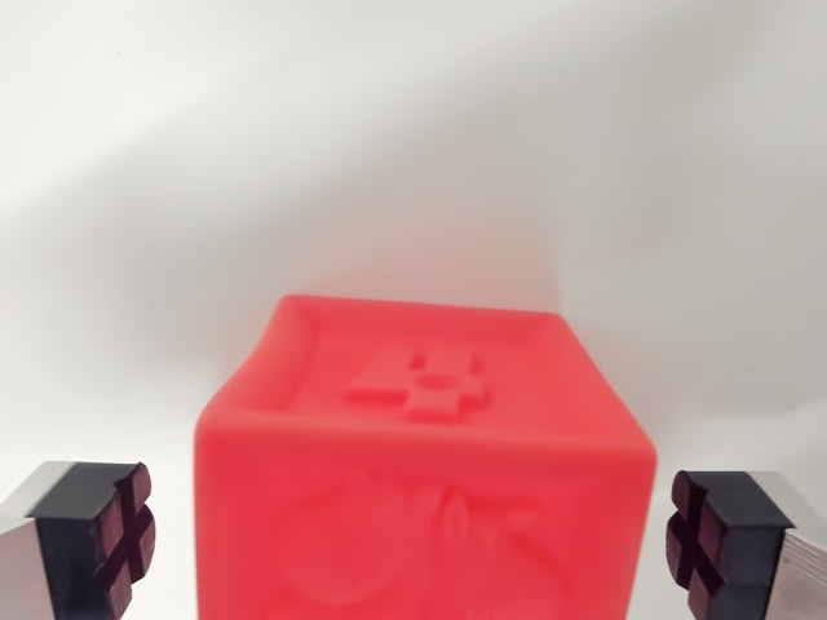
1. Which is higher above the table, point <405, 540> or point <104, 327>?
point <405, 540>
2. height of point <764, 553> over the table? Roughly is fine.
4 cm
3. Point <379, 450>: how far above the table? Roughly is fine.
5 cm
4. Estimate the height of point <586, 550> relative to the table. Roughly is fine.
5 cm
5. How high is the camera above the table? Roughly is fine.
12 cm
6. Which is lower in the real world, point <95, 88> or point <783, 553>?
point <95, 88>
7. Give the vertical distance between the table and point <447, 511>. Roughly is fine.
5 cm
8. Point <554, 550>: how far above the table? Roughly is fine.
5 cm
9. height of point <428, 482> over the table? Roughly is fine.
5 cm
